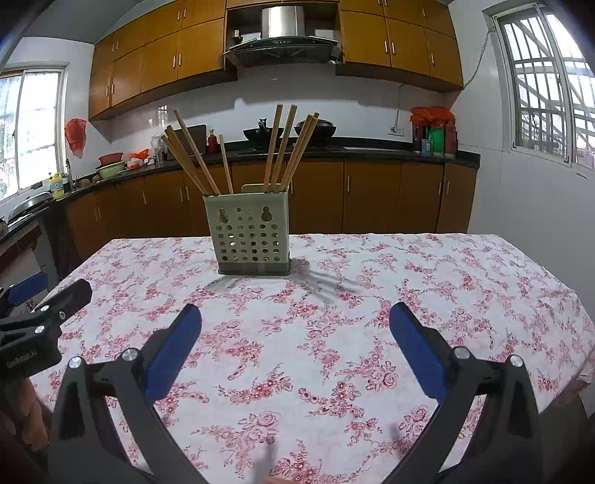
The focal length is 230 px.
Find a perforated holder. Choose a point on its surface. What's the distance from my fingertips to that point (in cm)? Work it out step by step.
Where the fingertips would meet: at (297, 306), depth ≈ 12.9 cm
Perforated holder: at (248, 224), depth ≈ 34.9 cm
Ahead = object depth − fingertip depth = 34.9 − 12.9 = 22.0 cm
Right of the fingertips ≈ -7.4 cm
Down from the fingertips ≈ -6.5 cm
Distance = √(ahead² + right² + down²) = √(22.0² + (-7.4)² + (-6.5)²) = 24.1 cm
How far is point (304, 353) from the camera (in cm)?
23.8
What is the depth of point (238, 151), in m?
1.656
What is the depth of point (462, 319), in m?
0.251
